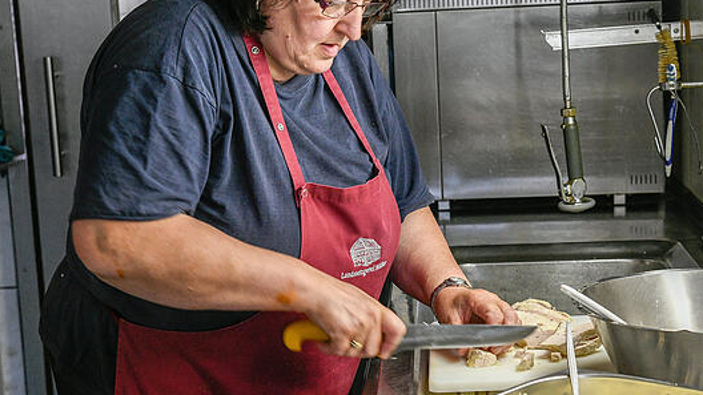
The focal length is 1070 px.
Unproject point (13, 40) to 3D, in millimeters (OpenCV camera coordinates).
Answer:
(-830, -387, 2648)

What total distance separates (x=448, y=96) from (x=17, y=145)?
1105mm

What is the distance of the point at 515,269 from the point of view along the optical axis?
2090 millimetres

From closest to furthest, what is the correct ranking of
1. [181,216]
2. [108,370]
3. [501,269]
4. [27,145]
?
[181,216]
[108,370]
[501,269]
[27,145]

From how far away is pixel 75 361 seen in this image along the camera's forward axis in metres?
1.63

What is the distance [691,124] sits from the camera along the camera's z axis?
218 centimetres

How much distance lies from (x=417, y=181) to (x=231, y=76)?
487mm

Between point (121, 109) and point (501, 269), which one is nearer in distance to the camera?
point (121, 109)

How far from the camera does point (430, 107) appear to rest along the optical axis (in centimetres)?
244

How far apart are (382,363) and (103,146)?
0.52 metres

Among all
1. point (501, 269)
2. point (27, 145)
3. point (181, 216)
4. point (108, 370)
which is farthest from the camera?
point (27, 145)

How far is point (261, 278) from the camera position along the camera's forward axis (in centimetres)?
126

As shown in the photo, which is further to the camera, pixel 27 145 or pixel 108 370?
pixel 27 145

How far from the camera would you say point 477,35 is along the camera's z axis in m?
2.40

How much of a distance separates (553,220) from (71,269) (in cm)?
114

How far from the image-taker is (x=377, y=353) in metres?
1.28

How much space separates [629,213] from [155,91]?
54.3 inches

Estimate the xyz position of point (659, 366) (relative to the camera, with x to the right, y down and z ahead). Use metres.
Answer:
(0.36, 0.20, 1.24)

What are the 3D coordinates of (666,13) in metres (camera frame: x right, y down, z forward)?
(0.75, -0.44, 2.52)

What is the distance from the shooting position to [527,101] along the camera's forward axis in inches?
95.3

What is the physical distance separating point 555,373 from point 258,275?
16.1 inches

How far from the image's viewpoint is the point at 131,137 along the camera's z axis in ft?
4.17

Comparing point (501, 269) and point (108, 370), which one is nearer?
point (108, 370)
